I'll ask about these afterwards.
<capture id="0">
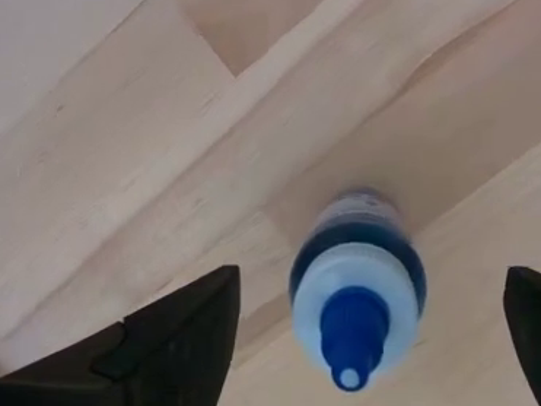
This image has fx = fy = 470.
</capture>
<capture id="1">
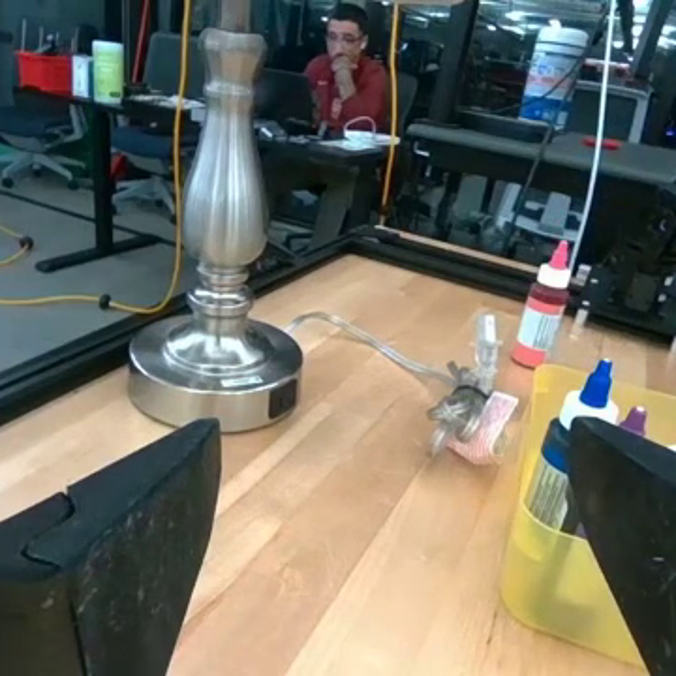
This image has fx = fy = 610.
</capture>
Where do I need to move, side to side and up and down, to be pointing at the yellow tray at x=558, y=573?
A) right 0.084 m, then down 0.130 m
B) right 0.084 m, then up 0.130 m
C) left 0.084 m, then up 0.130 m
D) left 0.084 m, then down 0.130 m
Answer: A
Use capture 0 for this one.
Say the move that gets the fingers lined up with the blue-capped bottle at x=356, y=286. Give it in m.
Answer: left 0.003 m, then up 0.007 m
